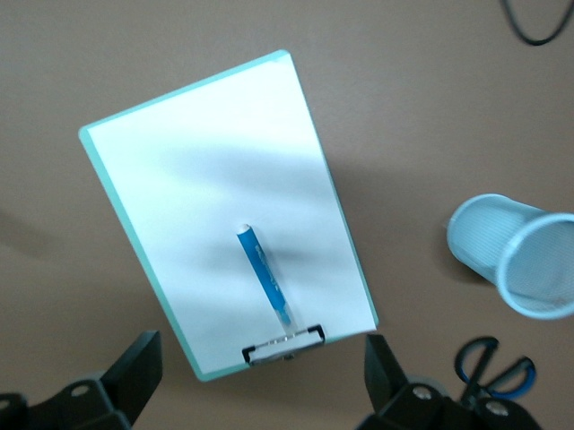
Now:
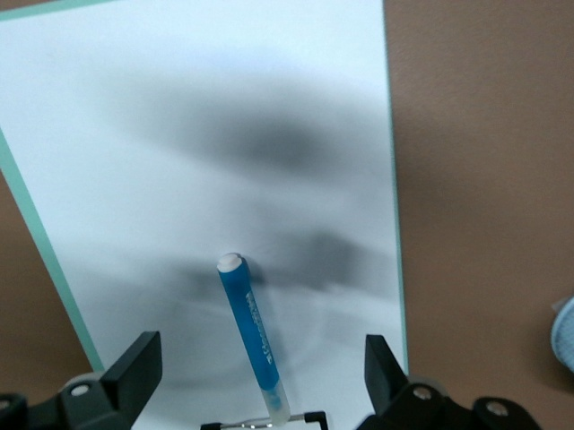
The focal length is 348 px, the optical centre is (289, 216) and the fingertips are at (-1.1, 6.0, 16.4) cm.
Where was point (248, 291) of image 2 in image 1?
[256, 244]
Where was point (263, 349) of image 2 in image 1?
[271, 282]
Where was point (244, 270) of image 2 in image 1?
[251, 232]
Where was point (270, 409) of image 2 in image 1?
[283, 325]
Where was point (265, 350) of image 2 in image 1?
[273, 282]
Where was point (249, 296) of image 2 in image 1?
[257, 247]
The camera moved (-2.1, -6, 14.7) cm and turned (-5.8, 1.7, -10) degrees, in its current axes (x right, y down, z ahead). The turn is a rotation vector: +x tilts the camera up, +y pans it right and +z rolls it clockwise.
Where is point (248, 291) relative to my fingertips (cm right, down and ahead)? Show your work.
In image 1: (256, 244)
Lens distortion: small
With the camera's turn undone = (256, 244) rotated by (5.8, -1.7, 10) degrees = (244, 202)
Parallax in y = 202 − 291 = -89 px
Pixels from centre = 202 − 216 = -14 px
Depth = (focal length × move down − pixels from centre × move ahead) / parallax = (348 × (-6) − (-14) × 14.7) / (-89) = (-2088 − (-205.8)) / (-89) = -1882.2 / (-89) = 21.1 cm
Right of the camera = (x − centre x) × depth / focal length = (248 − 289) × 21.1 / 348 = -2.5 cm
Down from the camera = (y − centre y) × depth / focal length = (291 − 216) × 21.1 / 348 = 4.5 cm
Offset = (right, down, depth) − fingertips = (-2.5, 4.5, 21.1) − (-1.1, 6.0, 16.4) = (-1.4, -1.5, 4.7) cm
Between the fingers? no
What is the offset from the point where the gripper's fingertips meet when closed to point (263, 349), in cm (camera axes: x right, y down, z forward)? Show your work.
In image 1: (271, 282)
Lens distortion: small
With the camera's turn undone = (271, 282) rotated by (5.8, -1.7, 10) degrees = (253, 241)
Parallax in y = 241 − 349 = -108 px
Pixels from centre = 241 − 216 = 25 px
Depth = (focal length × move down − pixels from centre × move ahead) / parallax = (348 × (-6) − 25 × 14.7) / (-108) = (-2088 − 367.5) / (-108) = -2455.5 / (-108) = 22.7 cm
Right of the camera = (x − centre x) × depth / focal length = (263 − 289) × 22.7 / 348 = -1.7 cm
Down from the camera = (y − centre y) × depth / focal length = (349 − 216) × 22.7 / 348 = 8.7 cm
Offset = (right, down, depth) − fingertips = (-1.7, 8.7, 22.7) − (-1.1, 6.0, 16.4) = (-0.6, 2.7, 6.3) cm
Between the fingers? no
